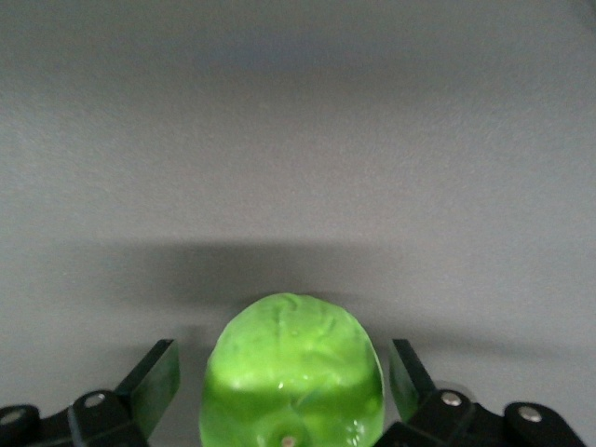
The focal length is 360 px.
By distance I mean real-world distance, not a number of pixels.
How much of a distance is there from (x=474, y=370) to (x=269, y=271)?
0.111 meters

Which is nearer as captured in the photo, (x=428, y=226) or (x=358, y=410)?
(x=358, y=410)

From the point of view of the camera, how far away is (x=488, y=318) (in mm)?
172

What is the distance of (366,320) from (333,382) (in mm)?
67

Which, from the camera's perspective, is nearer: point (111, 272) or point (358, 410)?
point (358, 410)

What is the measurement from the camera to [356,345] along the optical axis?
12.4 cm

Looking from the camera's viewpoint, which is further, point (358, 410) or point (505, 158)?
point (505, 158)

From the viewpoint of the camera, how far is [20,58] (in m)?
0.174

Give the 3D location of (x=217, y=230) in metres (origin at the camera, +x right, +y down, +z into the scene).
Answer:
(-0.040, 0.003, 0.175)

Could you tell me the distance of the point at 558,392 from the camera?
0.173 meters

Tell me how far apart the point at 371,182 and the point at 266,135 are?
0.178ft

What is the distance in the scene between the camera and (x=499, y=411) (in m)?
0.174

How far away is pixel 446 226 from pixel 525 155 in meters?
0.049

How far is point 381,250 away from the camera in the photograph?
172 millimetres

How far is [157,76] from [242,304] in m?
0.117

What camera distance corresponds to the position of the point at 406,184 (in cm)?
17.0

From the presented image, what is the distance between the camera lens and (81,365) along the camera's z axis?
18.2 cm

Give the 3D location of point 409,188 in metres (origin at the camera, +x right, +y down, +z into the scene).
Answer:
(0.051, -0.017, 0.170)

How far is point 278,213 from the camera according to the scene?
0.173 meters

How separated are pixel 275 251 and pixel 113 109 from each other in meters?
0.105

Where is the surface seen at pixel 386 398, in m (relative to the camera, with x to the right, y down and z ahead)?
(0.042, 0.084, 0.173)
